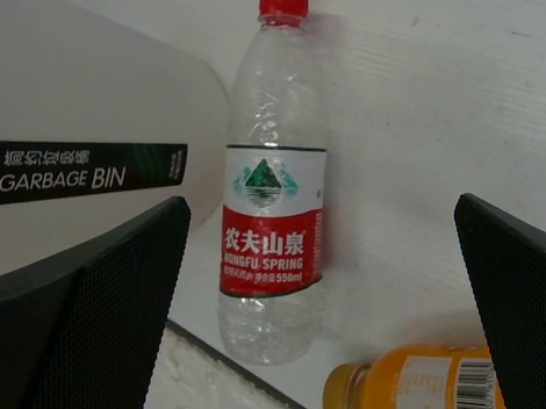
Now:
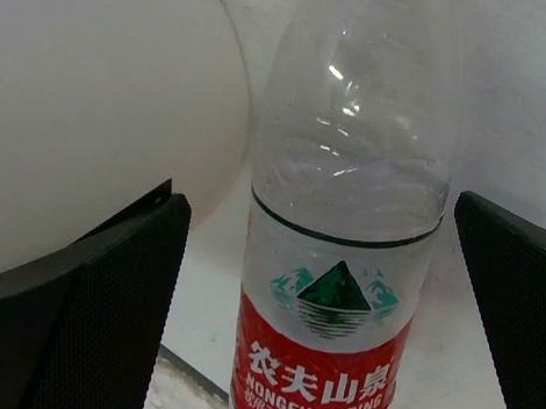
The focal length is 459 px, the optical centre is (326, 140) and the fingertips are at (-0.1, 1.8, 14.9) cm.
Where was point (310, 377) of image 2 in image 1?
[255, 235]
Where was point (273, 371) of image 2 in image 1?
[237, 239]
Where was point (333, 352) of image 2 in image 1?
[265, 216]
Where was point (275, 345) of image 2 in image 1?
[236, 221]
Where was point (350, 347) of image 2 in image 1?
[273, 213]
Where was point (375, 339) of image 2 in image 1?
[288, 210]
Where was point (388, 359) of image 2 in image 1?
[300, 230]
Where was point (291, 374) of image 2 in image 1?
[245, 237]
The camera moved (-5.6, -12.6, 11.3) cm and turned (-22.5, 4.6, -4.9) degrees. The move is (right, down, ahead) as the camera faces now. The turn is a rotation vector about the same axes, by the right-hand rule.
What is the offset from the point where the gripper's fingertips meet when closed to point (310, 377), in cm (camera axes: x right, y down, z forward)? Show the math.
In image 1: (255, 235)
Lens distortion: small
With the camera's turn undone = (255, 235) rotated by (22.5, -4.6, 4.9) degrees = (216, 44)
Shift in y = 44 - 377 = -333 px
Pixels from centre = 44 - 140 = -96 px
Depth = (focal length · move down - pixels from centre · move ahead) / shift = (459 · (-12.6) - (-96) · 11.3) / (-333) = (-5783.4 - (-1084.8)) / (-333) = -4698.6 / (-333) = 14.1 cm
Right of the camera = (x - centre x) · depth / focal length = (310 - 326) · 14.1 / 459 = -0.5 cm
Down from the camera = (y - centre y) · depth / focal length = (377 - 140) · 14.1 / 459 = 7.3 cm
From the fingertips = (right, down, depth) - fingertips = (-0.5, 7.3, 14.1) - (-0.1, 1.8, 14.9) = (-0.4, 5.5, -0.8) cm
Would the fingertips close on that exact spot? no
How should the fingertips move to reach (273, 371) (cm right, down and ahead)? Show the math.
In image 1: (237, 239)
Lens distortion: small
With the camera's turn undone = (237, 239) rotated by (22.5, -4.6, 4.9) degrees = (198, 47)
Shift in y = 47 - 371 = -324 px
Pixels from centre = 47 - 140 = -93 px
Depth = (focal length · move down - pixels from centre · move ahead) / shift = (459 · (-12.6) - (-93) · 11.3) / (-324) = (-5783.4 - (-1050.9)) / (-324) = -4732.5 / (-324) = 14.6 cm
Right of the camera = (x - centre x) · depth / focal length = (273 - 326) · 14.6 / 459 = -1.7 cm
Down from the camera = (y - centre y) · depth / focal length = (371 - 140) · 14.6 / 459 = 7.3 cm
From the fingertips = (right, down, depth) - fingertips = (-1.7, 7.3, 14.6) - (-0.1, 1.8, 14.9) = (-1.6, 5.5, -0.3) cm
Would the fingertips close on that exact spot? no
